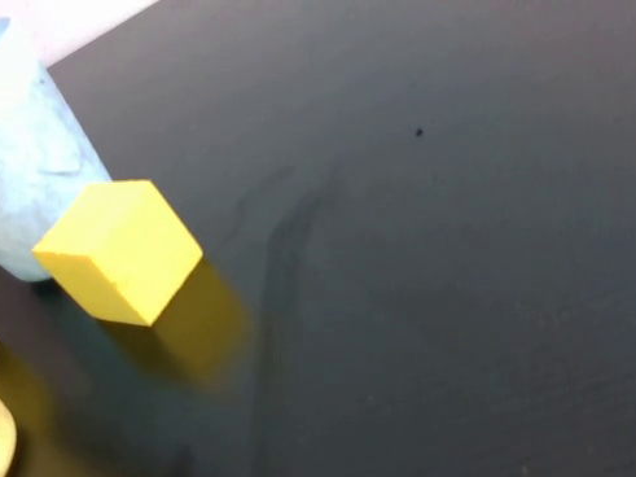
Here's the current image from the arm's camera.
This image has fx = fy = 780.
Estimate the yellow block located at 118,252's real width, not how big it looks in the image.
4.4cm.
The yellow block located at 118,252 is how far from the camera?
22.5cm.
